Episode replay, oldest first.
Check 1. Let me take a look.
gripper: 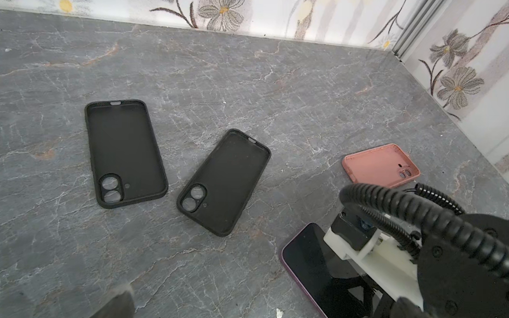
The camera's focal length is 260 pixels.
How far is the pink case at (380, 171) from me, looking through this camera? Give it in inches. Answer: 17.8 in from the camera.
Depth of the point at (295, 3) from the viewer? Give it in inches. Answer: That's 24.2 in.
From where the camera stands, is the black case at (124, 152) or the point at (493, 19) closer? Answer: The black case at (124, 152), I think.
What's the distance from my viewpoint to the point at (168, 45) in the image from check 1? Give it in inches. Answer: The depth is 18.8 in.
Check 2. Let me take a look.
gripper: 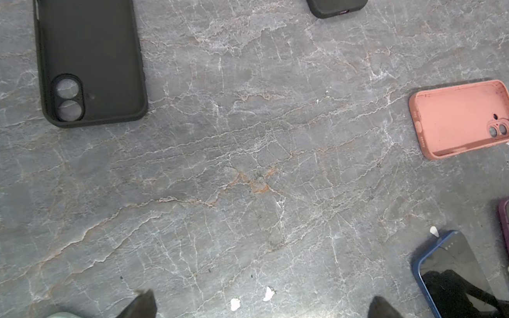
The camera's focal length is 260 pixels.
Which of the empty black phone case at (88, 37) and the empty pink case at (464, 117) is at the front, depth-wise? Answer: Going with the empty black phone case.
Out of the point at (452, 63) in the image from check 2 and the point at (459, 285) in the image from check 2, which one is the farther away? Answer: The point at (452, 63) in the image from check 2, it's more distant.
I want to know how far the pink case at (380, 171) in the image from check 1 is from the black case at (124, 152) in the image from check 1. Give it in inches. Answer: 15.8 in or so.
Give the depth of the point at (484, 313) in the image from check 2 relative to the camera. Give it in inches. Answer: 10.3 in, roughly.
